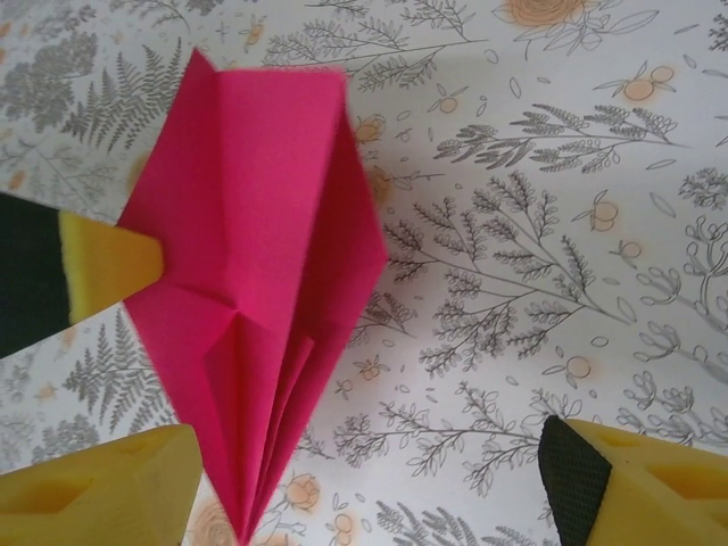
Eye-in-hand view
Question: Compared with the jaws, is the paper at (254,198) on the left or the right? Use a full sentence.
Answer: For alignment with the paper at (254,198), the direction of travel is left.

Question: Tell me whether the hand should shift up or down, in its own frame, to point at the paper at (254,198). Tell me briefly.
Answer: The gripper should go up.

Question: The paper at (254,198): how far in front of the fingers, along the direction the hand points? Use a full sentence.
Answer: The forward offset of the paper at (254,198) from the gripper's fingertips along the gripper's pointing direction is 99 millimeters.

